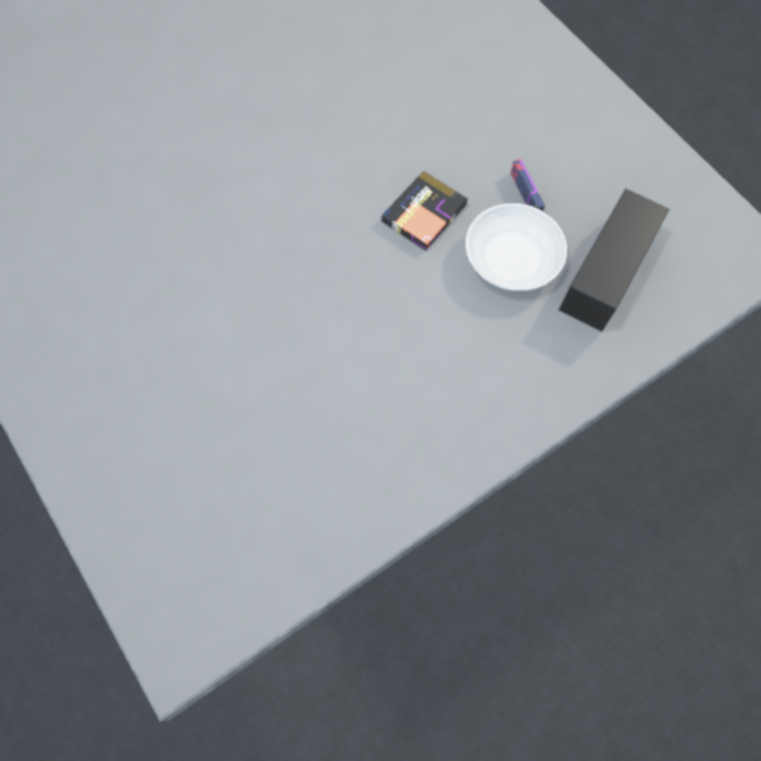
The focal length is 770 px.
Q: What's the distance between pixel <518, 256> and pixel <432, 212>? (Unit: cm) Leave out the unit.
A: 9
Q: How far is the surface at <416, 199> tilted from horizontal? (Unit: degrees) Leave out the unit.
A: 0
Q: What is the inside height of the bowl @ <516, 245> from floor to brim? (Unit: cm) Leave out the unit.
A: 2
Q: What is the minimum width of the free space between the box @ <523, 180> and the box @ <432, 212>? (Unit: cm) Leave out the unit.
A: 5
